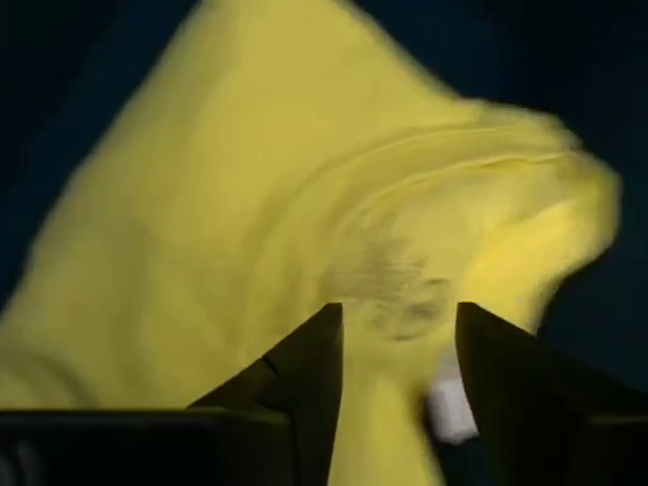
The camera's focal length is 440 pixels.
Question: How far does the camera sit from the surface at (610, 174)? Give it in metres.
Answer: It's roughly 0.181m from the lens.

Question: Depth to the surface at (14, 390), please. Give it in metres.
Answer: Depth: 0.170m.

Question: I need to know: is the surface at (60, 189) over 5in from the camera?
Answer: yes

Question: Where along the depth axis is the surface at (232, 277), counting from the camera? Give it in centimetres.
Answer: 17.0cm, roughly.

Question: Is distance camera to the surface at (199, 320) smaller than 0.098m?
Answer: no

